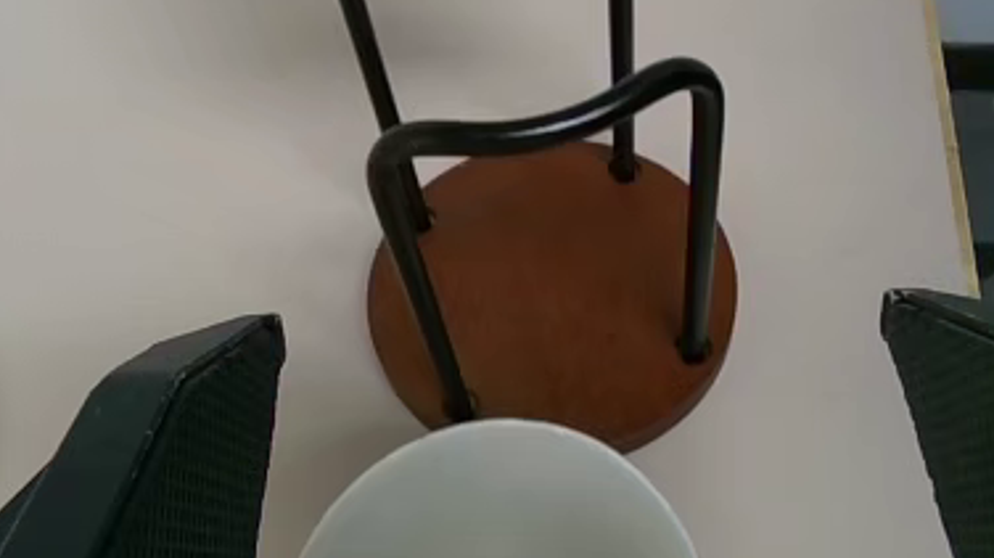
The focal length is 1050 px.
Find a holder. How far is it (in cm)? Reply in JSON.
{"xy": [556, 244], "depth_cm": 29.9}
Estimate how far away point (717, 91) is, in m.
0.185
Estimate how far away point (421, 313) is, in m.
0.229
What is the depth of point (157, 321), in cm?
30.9
